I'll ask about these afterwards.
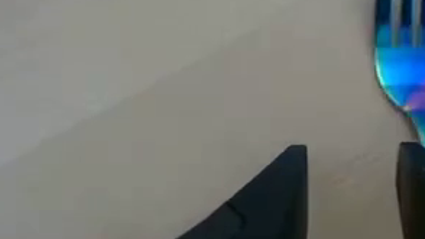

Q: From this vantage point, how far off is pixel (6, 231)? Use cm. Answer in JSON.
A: {"estimate_cm": 13.7}
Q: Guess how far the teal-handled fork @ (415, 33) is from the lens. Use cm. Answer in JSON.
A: {"estimate_cm": 12.0}
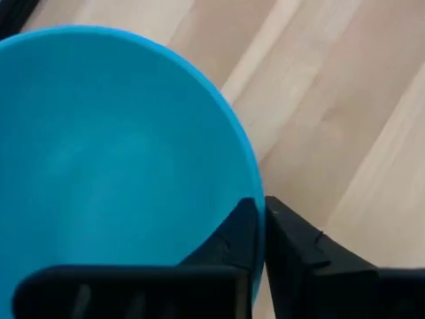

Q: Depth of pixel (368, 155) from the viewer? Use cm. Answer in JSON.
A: {"estimate_cm": 15.9}
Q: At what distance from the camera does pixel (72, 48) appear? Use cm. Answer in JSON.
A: {"estimate_cm": 11.7}
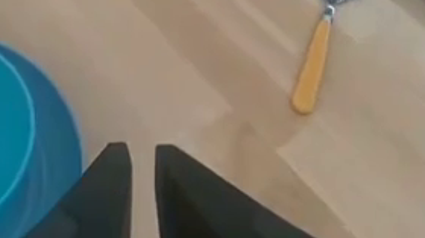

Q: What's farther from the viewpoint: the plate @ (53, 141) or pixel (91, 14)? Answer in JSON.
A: {"estimate": "pixel (91, 14)"}
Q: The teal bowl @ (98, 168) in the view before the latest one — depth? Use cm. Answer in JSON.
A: {"estimate_cm": 14.7}
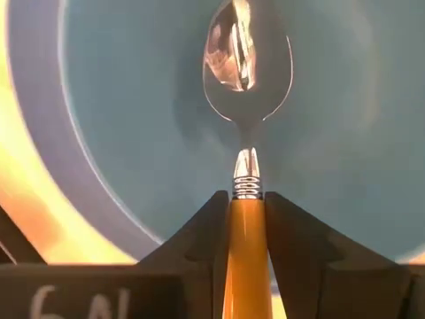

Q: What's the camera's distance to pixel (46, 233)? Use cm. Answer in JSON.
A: {"estimate_cm": 26.0}
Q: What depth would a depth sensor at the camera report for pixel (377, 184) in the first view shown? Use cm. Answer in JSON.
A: {"estimate_cm": 12.0}
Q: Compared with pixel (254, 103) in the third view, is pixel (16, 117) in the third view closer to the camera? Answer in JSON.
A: {"estimate": true}
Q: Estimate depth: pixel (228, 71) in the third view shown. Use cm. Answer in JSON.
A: {"estimate_cm": 44.0}
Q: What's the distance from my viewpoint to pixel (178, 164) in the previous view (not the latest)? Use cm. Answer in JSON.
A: {"estimate_cm": 9.3}
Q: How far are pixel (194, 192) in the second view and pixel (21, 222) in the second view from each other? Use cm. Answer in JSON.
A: {"estimate_cm": 8.3}
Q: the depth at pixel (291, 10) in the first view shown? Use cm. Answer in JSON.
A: {"estimate_cm": 13.2}
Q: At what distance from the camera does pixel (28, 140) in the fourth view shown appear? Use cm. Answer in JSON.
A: {"estimate_cm": 22.5}
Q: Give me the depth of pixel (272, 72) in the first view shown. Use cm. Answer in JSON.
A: {"estimate_cm": 13.0}
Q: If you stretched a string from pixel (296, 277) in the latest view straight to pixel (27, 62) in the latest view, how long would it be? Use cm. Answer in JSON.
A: {"estimate_cm": 17.8}
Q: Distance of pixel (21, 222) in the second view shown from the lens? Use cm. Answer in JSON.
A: {"estimate_cm": 14.1}
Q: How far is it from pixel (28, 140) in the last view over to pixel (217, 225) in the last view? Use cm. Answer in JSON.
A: {"estimate_cm": 20.8}
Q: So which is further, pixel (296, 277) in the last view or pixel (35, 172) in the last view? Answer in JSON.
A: {"estimate": "pixel (35, 172) in the last view"}
